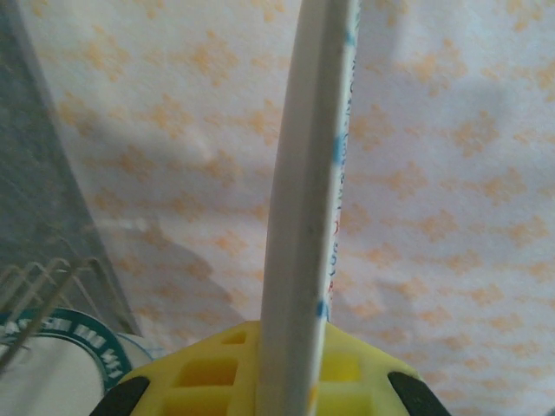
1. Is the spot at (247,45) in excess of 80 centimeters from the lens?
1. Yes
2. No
2
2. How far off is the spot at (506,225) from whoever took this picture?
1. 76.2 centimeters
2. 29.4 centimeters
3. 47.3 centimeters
3
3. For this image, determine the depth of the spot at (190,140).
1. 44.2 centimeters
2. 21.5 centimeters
1
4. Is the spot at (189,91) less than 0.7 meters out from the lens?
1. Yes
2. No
1
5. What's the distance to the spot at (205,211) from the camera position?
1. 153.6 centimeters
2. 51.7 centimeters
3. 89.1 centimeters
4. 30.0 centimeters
2
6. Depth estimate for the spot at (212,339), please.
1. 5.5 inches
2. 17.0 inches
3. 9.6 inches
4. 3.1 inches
4
